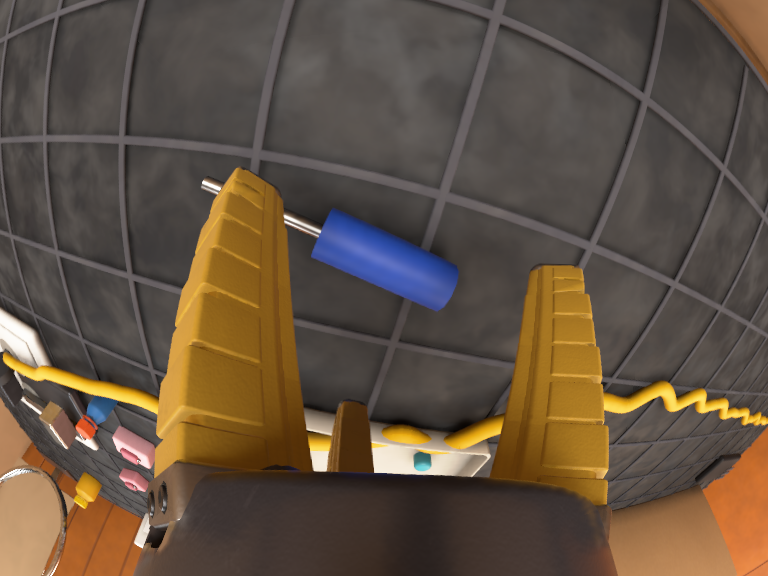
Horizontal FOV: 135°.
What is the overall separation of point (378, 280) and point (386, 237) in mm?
22

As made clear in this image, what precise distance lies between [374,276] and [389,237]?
0.068 ft

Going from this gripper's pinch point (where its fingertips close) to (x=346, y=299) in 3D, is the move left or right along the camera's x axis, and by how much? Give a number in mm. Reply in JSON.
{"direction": "left", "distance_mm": 25}

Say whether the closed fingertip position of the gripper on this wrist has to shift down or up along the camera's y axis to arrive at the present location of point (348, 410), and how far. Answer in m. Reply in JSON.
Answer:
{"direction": "down", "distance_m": 0.052}

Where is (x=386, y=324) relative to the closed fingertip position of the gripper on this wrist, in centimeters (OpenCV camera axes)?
(0.0, 1.5, 7.1)

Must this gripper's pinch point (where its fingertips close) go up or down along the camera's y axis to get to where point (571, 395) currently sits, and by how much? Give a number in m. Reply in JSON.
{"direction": "down", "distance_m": 0.017}

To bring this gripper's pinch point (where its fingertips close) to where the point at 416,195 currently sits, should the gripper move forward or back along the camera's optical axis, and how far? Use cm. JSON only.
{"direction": "forward", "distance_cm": 3.0}

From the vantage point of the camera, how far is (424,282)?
0.160m

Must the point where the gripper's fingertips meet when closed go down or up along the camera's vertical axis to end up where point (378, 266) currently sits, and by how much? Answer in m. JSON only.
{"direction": "up", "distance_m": 0.018}

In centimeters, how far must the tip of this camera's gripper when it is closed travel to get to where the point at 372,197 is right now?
6.4

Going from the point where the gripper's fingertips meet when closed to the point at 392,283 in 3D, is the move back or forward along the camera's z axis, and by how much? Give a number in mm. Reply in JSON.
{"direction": "forward", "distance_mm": 25}

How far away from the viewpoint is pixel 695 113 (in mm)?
122

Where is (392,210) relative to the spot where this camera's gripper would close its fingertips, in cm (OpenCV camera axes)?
(0.3, -4.9, 3.5)

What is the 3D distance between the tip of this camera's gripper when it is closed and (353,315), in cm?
7.2

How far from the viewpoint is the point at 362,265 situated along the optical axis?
0.156 meters

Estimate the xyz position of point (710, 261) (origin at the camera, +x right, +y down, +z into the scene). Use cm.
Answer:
(27.1, -2.2, 17.3)

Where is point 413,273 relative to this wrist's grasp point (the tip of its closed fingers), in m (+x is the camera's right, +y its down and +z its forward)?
(0.013, -0.015, 0.023)

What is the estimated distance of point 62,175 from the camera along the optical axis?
152mm

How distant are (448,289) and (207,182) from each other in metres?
0.137

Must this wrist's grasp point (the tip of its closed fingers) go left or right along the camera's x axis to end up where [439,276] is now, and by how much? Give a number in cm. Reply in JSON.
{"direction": "right", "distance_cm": 2.6}
